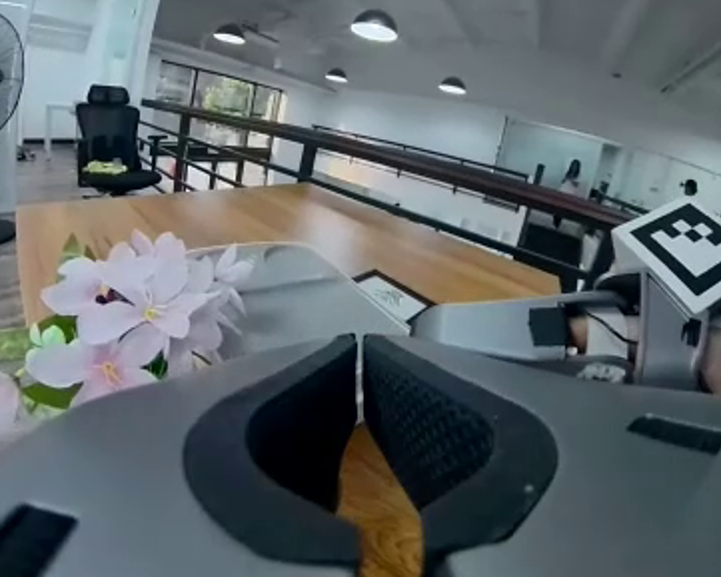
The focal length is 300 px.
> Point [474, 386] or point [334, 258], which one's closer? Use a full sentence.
Looking at point [334, 258] and point [474, 386], what sits nearer the lens is point [474, 386].
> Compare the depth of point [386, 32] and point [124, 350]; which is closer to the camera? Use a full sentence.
Between point [386, 32] and point [124, 350], the one closer to the camera is point [124, 350].
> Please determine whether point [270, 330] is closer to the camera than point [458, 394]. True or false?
False.
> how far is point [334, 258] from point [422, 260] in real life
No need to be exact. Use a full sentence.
Measured in 3D, the distance from point [422, 260] to point [334, 258] is 230 millimeters.
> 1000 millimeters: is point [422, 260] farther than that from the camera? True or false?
False.
